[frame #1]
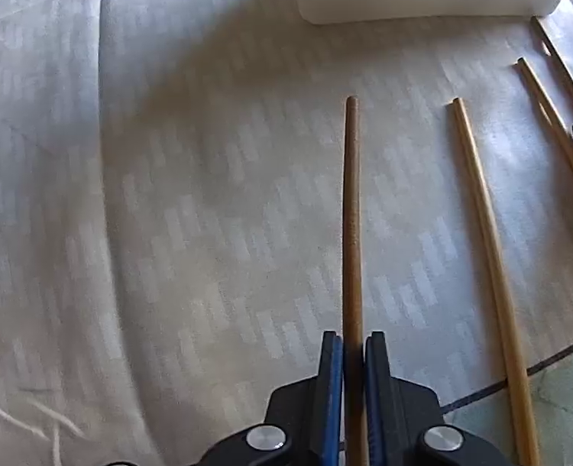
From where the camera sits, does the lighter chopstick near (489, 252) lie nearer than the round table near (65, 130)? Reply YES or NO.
YES.
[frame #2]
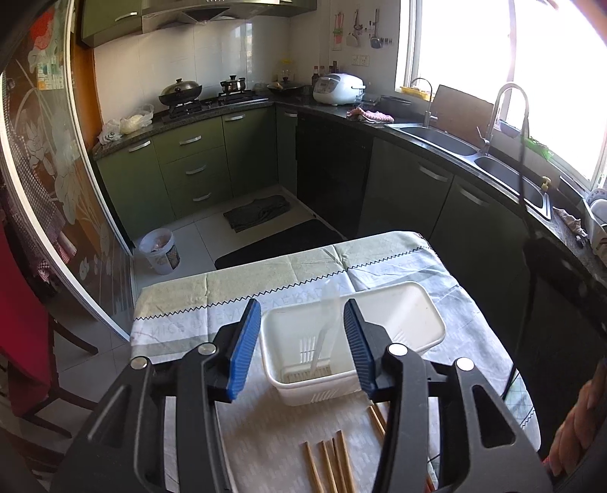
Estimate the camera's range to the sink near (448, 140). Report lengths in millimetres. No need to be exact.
Around 952 mm.
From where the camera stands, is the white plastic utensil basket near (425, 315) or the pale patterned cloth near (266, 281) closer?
The white plastic utensil basket.
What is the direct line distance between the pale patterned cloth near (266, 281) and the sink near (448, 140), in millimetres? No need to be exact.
Around 1177 mm.
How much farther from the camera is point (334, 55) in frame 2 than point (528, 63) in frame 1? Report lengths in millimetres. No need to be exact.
1186 mm.
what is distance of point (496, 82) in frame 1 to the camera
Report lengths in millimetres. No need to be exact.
Around 183 mm.
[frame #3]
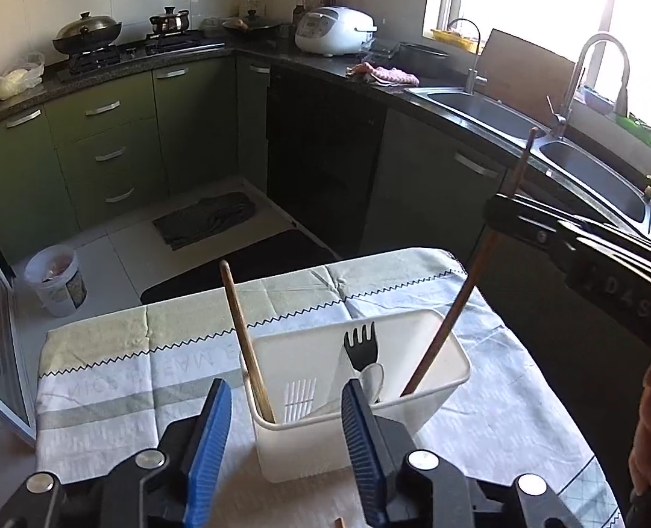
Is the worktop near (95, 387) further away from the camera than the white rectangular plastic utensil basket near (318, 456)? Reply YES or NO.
YES.
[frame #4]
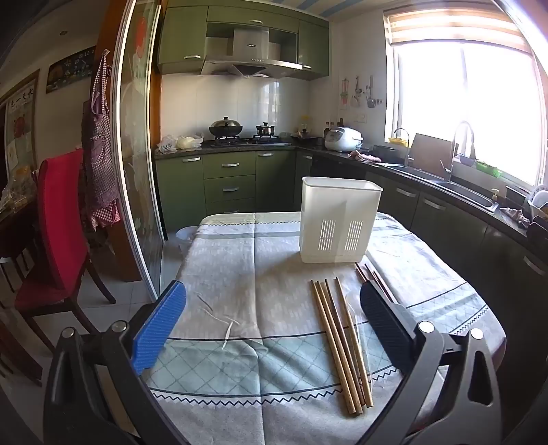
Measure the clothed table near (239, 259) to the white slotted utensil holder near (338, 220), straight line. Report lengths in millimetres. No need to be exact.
Around 207 mm.
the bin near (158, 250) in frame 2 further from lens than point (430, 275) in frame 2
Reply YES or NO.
YES.
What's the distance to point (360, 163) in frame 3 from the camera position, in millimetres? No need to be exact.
Around 1215 mm.
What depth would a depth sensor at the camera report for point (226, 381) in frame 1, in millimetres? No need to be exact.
Around 152 mm.
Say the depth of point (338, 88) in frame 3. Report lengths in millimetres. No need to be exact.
Around 1131 mm.
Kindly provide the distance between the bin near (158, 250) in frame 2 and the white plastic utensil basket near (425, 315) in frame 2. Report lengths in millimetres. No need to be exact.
Around 1397 mm.
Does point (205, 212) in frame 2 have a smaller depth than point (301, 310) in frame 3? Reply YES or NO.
NO.
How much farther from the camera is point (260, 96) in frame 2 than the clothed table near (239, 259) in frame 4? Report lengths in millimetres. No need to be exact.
1109 mm.
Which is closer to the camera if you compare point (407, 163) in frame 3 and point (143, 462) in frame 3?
Point (143, 462) in frame 3.
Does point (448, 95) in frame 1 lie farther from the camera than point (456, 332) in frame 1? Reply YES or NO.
YES.
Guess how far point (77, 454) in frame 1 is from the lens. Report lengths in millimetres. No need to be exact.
Around 146 mm.
